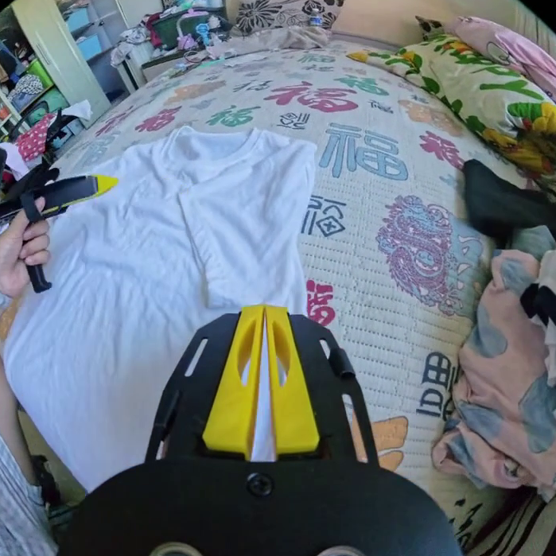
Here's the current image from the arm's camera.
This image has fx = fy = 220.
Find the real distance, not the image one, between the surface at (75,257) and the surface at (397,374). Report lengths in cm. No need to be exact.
Approximately 44 cm

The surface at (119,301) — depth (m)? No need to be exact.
Approximately 0.21 m

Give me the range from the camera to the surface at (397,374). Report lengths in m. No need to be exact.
Approximately 0.17 m

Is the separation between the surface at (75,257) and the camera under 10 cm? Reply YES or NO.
NO

